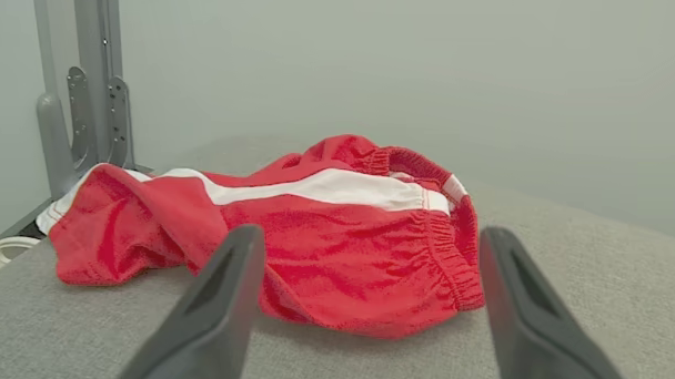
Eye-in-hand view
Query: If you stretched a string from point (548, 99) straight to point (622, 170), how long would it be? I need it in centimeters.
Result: 14.3 cm
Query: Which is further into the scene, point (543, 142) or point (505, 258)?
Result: Looks like point (543, 142).
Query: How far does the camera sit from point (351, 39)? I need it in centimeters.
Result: Roughly 74.0 cm.
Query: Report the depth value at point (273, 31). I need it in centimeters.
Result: I'd say 76.0 cm.
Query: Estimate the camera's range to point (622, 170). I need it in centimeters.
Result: About 72.1 cm.
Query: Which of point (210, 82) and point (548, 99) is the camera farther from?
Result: Point (210, 82).
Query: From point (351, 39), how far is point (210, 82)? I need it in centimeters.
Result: I get 22.7 cm.
